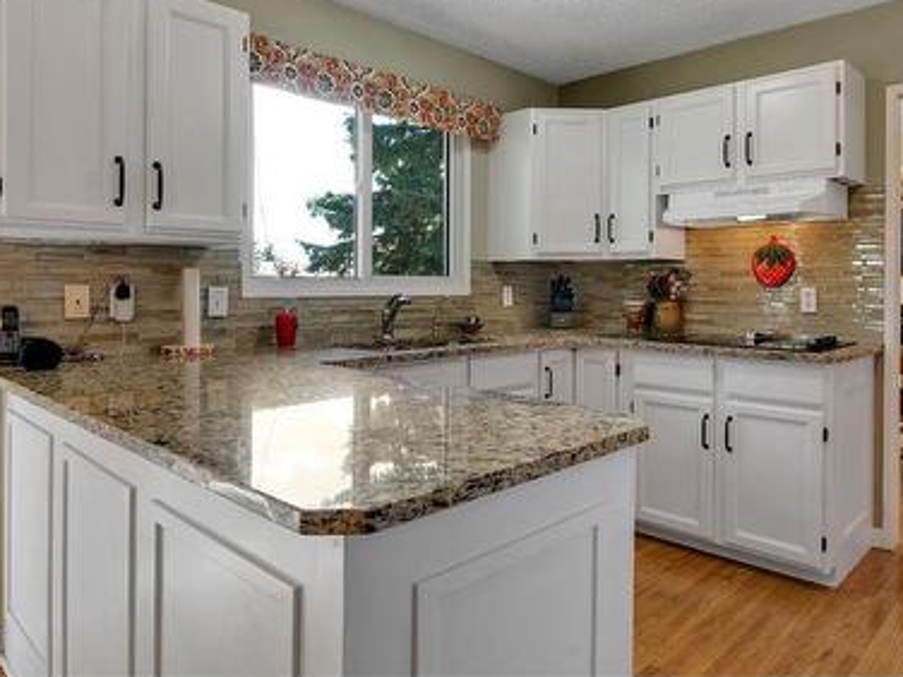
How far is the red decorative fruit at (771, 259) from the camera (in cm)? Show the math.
Edge pixels: (773, 236), (773, 289)
Physical size ≈ 26.8 cm
Size in the image = 289 - 236 = 53 px
Focal length ≈ 680 px
Distance = focal length * physical size / size in the image = 680 * 26.8 / 53 = 343.8 cm
